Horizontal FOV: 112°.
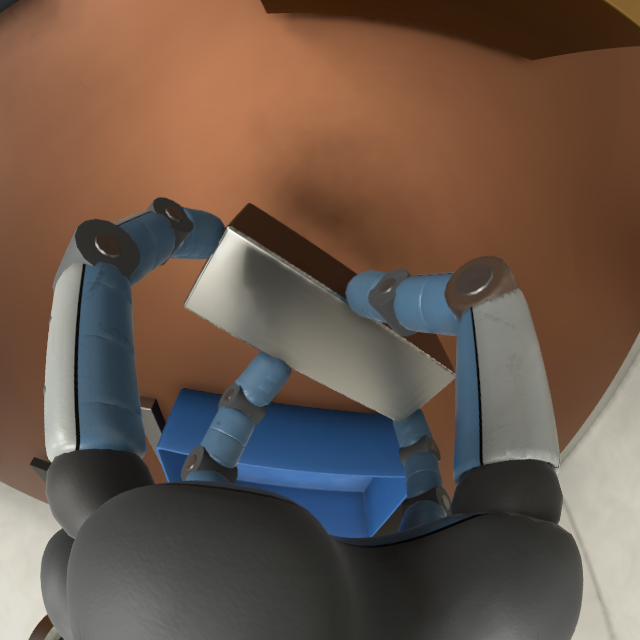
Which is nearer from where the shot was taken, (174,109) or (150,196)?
(174,109)

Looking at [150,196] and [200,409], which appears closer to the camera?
[150,196]

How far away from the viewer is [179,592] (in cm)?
2.0

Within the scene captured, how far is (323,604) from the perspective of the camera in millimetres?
23

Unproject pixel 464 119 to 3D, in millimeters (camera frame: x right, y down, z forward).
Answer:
(140, -194, 253)

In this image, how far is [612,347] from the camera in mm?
409

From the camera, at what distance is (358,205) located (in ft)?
1.00

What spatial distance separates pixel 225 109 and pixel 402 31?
7.16 inches

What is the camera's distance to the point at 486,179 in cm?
28.5

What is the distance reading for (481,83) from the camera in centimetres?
23.1

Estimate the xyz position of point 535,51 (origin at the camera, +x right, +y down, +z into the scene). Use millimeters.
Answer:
(187, -234, 170)

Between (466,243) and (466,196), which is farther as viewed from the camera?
(466,243)

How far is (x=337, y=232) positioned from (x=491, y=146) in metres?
0.19

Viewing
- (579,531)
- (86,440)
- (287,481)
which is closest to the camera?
(86,440)

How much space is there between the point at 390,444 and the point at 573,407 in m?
0.41

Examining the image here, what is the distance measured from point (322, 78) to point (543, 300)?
371 mm

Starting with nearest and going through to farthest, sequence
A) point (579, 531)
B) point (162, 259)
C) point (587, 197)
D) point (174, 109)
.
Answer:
point (162, 259) < point (174, 109) < point (587, 197) < point (579, 531)

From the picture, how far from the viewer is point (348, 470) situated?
37.0cm

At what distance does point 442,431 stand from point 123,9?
2.341ft

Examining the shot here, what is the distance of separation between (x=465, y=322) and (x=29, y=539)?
3.48 metres

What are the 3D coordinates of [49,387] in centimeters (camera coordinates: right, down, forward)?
(-5.4, 1.3, 4.8)

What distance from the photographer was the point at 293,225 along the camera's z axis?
0.32 meters

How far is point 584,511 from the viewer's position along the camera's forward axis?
1.88 metres
